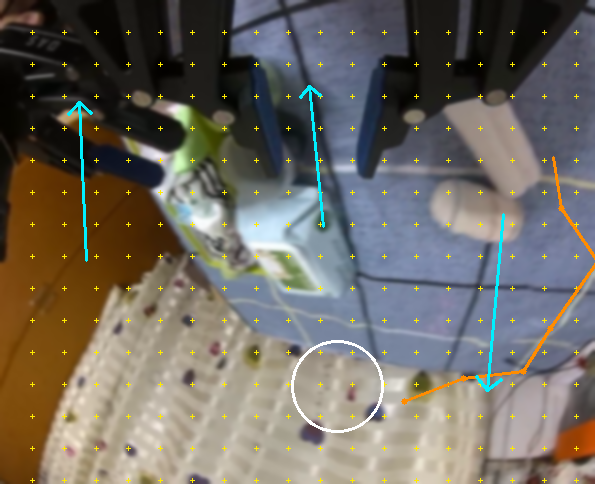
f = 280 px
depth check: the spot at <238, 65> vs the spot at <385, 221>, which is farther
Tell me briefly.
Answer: The spot at <385, 221> is the more distant one.
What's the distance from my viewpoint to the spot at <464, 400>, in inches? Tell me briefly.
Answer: About 17.3 inches.
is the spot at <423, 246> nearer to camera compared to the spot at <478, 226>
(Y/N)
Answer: N
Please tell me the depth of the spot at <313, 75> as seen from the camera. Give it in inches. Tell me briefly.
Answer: Depth: 8.1 inches.
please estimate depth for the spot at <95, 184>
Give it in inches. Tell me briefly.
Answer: Its depth is about 33.8 inches.
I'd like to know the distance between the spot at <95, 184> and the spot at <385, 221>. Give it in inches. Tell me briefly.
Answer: I'd say 42.4 inches.
